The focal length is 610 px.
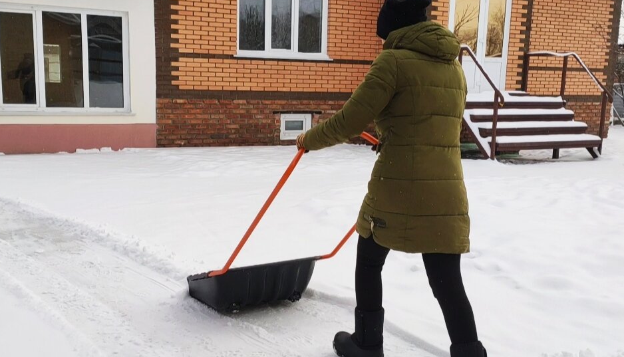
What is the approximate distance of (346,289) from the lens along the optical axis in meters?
3.60

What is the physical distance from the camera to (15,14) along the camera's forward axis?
855 centimetres

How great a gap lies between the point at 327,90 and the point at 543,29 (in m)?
4.34

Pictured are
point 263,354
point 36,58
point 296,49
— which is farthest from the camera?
point 296,49

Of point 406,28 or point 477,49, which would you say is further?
point 477,49

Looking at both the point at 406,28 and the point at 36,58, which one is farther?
the point at 36,58

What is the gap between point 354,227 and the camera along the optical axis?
111 inches

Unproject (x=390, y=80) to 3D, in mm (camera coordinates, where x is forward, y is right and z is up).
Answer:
(2249, 286, 360)

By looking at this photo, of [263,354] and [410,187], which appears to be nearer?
[410,187]

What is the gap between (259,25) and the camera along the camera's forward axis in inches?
395

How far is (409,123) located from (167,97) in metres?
7.65

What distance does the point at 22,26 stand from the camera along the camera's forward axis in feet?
28.3

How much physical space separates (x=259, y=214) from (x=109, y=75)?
7.03 metres

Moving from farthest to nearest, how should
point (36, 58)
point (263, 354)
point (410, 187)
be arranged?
point (36, 58) > point (263, 354) > point (410, 187)

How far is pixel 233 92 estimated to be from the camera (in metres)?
9.81

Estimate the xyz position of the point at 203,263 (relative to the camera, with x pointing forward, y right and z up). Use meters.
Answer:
(4.02, -0.71, -0.56)

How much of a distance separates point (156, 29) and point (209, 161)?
258 cm

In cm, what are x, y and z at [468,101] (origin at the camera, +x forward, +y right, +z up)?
(943, 240, 118)

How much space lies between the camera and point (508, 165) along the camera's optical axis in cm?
870

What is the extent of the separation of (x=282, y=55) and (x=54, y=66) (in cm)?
350

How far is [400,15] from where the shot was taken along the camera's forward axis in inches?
92.0

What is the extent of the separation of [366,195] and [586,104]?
36.7ft

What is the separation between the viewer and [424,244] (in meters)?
2.28
